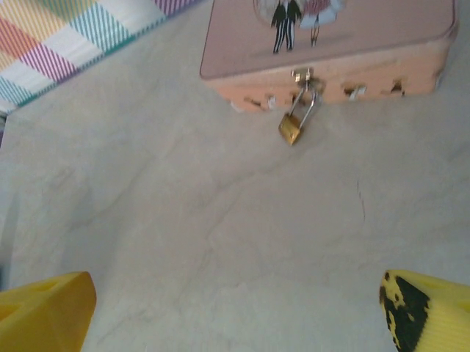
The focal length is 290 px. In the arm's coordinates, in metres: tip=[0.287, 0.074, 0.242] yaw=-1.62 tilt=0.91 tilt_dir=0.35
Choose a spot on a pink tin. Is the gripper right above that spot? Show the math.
Pink tin: pixel (330, 44)
Spot straight below the gripper: (340, 282)
Offset right in the picture ~ 0.033 m (measured parallel to the ground, though from here the point appears left of the landing spot)
Offset up in the picture ~ 0.207 m
Picture right, in the arm's axes = (cos(yaw), sin(yaw)) = (cos(-1.62), sin(-1.62)) = (-0.049, -0.999)
Picture up, in the arm's axes = (-sin(yaw), cos(yaw)) = (0.999, -0.049)
Move = offset right * picture right + offset up * picture up = 0.033 * (-0.049, -0.999) + 0.207 * (0.999, -0.049) = (0.205, -0.043) m
Target = tip + move = (0.287, 0.074) + (0.205, -0.043) = (0.492, 0.031) m
Distance to move = sqrt(0.205**2 + (-0.043)**2) = 0.209 m
Lined up (within 0.02 m)? 0.209 >= 0.02, so no
